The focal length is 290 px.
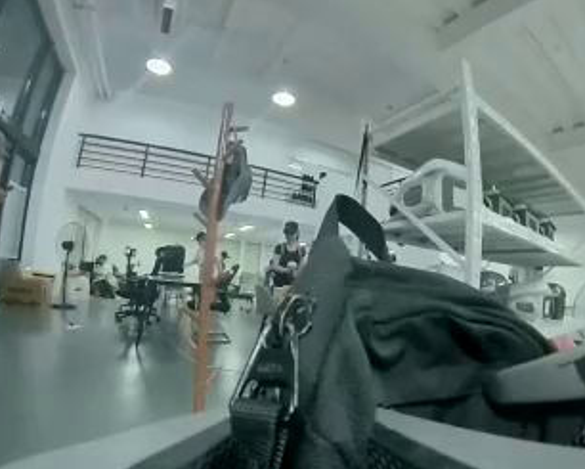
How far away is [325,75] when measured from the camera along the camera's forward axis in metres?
5.52

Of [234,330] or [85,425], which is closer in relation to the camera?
[85,425]

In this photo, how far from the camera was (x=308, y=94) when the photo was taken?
617.2 centimetres

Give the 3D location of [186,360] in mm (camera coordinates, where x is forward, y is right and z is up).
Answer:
(2468, -1011, -1175)

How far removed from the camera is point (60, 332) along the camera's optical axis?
108.96 inches

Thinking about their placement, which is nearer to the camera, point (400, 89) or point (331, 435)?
point (331, 435)

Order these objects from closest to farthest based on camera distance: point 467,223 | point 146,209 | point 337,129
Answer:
point 467,223 < point 146,209 < point 337,129

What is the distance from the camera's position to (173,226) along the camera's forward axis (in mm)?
6354

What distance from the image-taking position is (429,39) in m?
1.65

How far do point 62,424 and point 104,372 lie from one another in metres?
0.79

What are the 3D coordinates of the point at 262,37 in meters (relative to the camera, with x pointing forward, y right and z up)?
(4.736, -0.536, 3.556)

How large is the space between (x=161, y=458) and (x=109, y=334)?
12.425ft

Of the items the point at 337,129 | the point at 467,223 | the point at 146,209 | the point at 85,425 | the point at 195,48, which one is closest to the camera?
the point at 467,223

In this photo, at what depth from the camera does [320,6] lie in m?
1.52

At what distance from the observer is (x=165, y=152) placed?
615.3 cm

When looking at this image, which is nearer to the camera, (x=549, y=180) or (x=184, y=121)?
(x=549, y=180)

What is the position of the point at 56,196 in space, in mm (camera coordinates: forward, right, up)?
(4588, -4418, 818)

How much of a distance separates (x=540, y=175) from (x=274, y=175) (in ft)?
21.06

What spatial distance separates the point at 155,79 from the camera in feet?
18.47

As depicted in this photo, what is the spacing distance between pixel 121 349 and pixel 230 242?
4.26 metres

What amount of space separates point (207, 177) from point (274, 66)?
556.5cm

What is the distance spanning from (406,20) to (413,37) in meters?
0.14

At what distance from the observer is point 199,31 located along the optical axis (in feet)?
15.03
